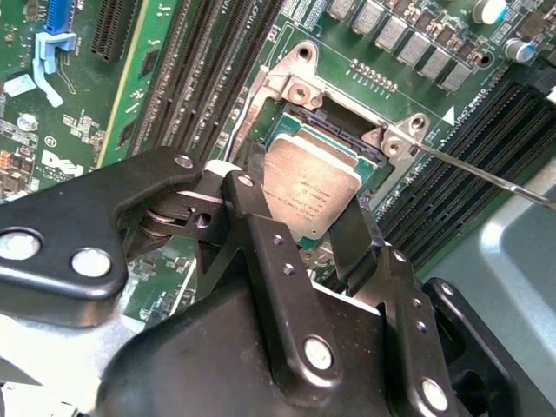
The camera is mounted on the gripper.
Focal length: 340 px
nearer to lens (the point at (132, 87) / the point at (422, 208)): the point at (132, 87)
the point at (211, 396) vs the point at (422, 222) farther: the point at (422, 222)
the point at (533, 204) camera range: 15.8 centimeters
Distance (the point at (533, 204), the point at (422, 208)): 5.0 centimeters
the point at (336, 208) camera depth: 14.8 centimeters
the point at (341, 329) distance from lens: 7.8 centimeters
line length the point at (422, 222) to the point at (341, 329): 11.0 centimeters
